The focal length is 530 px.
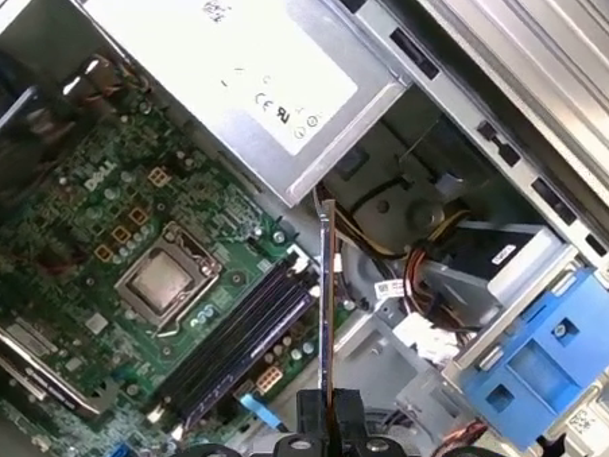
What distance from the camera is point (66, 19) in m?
0.258

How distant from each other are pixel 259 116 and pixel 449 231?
0.176 meters

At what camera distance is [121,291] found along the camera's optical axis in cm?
37.6

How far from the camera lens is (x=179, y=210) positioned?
15.08 inches

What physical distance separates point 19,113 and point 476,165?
21.1cm

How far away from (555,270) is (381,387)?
205mm

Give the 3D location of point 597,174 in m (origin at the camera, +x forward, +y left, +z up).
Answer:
(0.416, -0.224, 0.041)

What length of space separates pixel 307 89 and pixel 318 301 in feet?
0.610

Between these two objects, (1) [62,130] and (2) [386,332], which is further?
(2) [386,332]

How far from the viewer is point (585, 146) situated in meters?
0.414

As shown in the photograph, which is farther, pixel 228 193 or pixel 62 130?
pixel 228 193

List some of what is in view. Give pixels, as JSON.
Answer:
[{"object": "ram", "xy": [328, 293]}]

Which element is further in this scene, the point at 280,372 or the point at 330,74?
the point at 280,372

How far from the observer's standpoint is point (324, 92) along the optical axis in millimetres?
246

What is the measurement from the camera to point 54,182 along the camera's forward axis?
37.5 cm

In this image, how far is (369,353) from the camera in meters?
0.415

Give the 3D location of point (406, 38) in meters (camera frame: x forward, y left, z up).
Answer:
(0.239, -0.044, 0.083)

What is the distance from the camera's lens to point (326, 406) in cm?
15.1
